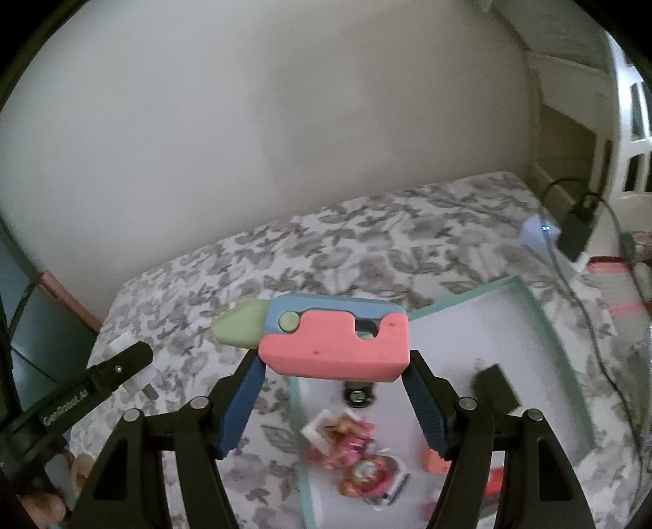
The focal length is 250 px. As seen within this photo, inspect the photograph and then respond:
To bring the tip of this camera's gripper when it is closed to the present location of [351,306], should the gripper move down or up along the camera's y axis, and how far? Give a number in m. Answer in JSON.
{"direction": "up", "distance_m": 0.027}

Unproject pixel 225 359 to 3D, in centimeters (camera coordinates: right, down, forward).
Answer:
(-15.9, 11.2, 35.0)

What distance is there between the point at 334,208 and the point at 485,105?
1.313 ft

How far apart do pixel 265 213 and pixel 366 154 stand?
0.267 metres

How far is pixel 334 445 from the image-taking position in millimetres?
186

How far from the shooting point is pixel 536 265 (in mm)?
263

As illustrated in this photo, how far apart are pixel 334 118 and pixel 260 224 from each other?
0.307 metres

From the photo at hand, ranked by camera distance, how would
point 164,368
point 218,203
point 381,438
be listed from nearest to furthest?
point 381,438
point 164,368
point 218,203

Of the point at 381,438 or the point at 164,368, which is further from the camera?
the point at 164,368

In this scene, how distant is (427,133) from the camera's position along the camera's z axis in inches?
15.89

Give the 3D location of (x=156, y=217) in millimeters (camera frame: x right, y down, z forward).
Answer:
(-488, -196, 565)

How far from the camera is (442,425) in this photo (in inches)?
2.60

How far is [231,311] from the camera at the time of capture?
0.127 m

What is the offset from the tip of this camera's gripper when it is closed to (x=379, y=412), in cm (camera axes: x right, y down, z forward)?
(5.1, 9.5, 10.7)

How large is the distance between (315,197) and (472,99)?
40.8cm

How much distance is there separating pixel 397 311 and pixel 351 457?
0.459 feet

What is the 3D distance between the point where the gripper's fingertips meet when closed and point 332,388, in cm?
16.2

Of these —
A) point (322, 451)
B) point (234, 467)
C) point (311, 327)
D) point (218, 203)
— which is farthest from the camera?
point (218, 203)

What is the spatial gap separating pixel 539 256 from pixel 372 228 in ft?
0.918

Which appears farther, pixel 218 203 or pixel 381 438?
pixel 218 203

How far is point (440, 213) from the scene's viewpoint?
1.262 ft

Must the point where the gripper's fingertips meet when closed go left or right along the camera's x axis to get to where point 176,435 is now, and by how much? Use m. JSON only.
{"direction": "left", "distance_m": 0.048}

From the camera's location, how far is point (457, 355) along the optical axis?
0.242 meters

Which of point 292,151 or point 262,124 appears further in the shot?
point 292,151

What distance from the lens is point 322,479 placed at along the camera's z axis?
20.6cm

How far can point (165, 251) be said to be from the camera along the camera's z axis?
0.654 meters

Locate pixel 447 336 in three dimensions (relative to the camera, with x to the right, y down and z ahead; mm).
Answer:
(133, 56, 259)
